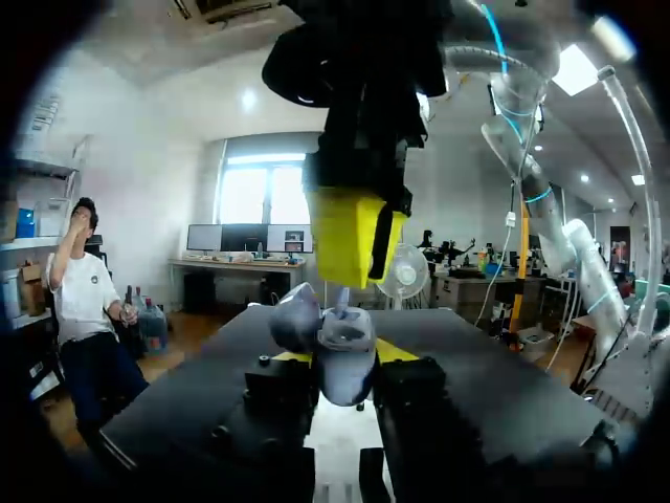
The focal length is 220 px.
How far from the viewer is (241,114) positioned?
7.022ft

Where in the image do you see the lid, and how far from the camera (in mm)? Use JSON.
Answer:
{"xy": [294, 315], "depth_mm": 95}

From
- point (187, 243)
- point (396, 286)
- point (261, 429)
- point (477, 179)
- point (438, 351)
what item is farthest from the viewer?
point (477, 179)

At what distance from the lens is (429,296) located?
6.362 ft

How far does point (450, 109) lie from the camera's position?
212.7 cm

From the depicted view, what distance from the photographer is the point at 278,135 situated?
2756 mm

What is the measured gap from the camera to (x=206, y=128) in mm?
2248

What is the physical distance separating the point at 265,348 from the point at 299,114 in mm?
2785

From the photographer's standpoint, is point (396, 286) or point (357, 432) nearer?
point (357, 432)

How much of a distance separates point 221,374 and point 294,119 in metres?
2.950

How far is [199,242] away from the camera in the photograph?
2.421 metres

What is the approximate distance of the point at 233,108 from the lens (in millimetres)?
1985

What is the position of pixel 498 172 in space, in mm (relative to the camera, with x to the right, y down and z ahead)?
(2421, -1317, 2663)

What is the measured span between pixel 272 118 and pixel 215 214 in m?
1.568

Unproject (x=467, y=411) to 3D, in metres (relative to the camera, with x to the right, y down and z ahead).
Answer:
(0.166, 0.210, 0.209)

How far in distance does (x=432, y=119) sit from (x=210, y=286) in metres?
3.846

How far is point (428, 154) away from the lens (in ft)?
8.908

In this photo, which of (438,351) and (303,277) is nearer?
(438,351)
